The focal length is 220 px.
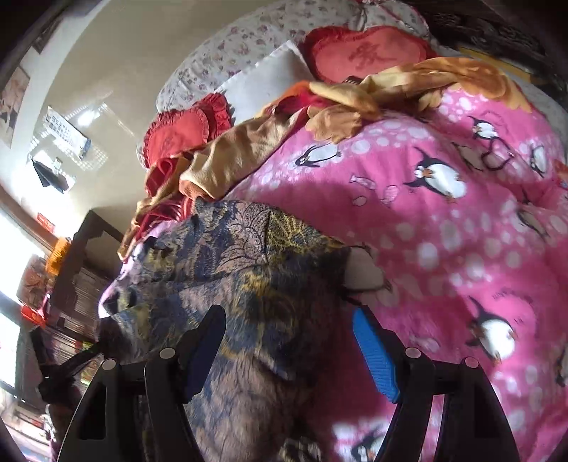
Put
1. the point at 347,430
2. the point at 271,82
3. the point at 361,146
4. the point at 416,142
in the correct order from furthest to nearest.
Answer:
the point at 271,82 > the point at 361,146 > the point at 416,142 > the point at 347,430

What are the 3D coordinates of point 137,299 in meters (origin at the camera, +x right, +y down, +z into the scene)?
(-0.213, 0.070, 0.257)

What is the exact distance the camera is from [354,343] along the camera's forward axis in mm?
128

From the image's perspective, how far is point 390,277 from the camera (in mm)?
136

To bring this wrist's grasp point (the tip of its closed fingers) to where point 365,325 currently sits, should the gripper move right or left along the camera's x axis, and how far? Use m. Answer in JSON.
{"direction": "right", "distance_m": 0.036}

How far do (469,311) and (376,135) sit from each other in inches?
7.00

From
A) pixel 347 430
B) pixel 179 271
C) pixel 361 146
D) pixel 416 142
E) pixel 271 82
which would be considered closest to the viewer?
pixel 347 430

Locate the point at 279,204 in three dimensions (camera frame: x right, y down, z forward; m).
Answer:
(-0.005, -0.043, 0.203)

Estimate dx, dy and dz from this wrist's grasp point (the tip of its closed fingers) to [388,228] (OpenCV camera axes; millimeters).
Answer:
(76, -53, 21)

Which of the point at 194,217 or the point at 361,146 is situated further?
the point at 194,217

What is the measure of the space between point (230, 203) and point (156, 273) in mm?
153

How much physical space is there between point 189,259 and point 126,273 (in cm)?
22.1

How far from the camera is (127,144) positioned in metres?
0.897

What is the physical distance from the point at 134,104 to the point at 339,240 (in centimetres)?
121.1

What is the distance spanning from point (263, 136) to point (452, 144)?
0.246 meters

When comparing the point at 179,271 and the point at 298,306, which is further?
the point at 179,271

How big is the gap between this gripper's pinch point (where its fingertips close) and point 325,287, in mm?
28

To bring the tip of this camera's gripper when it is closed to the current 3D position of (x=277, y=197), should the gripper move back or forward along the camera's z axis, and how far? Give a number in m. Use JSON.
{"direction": "forward", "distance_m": 0.080}

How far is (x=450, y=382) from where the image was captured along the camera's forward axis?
0.169 feet

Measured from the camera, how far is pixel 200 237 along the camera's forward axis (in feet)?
0.762

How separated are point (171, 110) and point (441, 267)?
91.6 cm

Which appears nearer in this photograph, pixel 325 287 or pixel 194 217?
pixel 325 287

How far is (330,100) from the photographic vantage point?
0.785 feet

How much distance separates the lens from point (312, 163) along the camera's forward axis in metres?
0.208

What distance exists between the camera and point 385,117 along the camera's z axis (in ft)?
0.643

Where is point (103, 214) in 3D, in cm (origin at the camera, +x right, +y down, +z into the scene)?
(-140.8, -28.1, 123.4)

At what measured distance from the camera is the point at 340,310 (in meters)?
0.138
